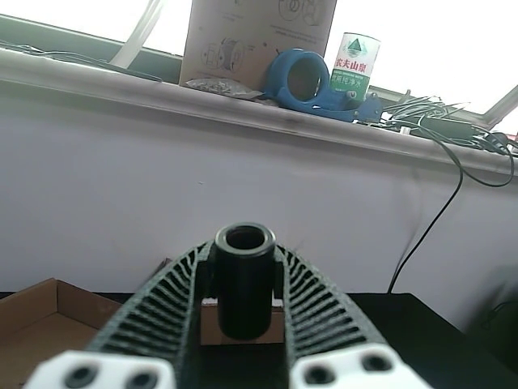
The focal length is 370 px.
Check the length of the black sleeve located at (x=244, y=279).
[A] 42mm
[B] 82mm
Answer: A
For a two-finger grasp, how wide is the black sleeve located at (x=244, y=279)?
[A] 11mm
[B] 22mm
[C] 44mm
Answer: B
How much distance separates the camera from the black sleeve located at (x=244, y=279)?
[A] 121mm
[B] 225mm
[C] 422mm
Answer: A
